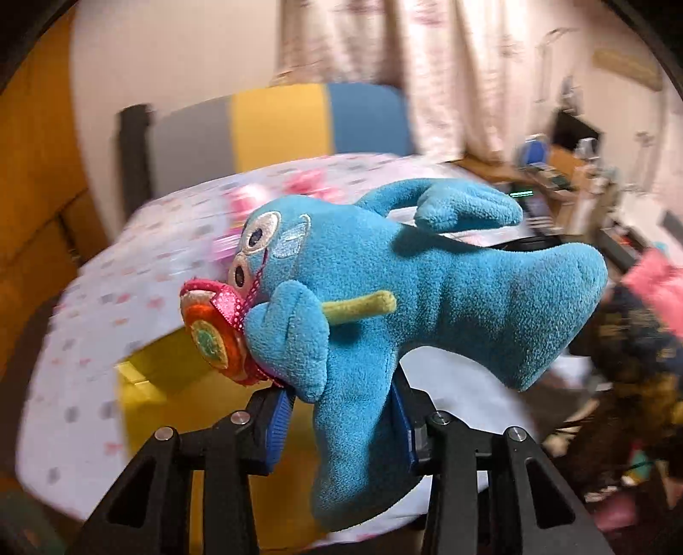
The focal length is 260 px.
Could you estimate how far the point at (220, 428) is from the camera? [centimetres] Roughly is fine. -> 7 centimetres
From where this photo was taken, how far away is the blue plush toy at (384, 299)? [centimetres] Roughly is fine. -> 8 centimetres
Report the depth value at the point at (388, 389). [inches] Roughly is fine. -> 4 inches
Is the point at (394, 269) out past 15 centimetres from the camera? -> no
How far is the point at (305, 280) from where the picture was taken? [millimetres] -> 96 millimetres
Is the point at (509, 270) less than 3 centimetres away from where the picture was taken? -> no
